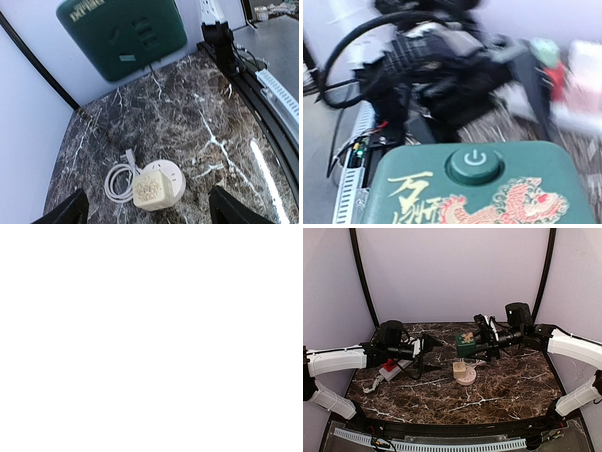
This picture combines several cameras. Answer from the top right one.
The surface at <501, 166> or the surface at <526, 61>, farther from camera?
the surface at <526, 61>

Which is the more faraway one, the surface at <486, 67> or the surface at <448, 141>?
the surface at <448, 141>

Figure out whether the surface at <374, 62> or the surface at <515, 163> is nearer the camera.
the surface at <515, 163>

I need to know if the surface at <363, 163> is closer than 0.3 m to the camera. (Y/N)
N

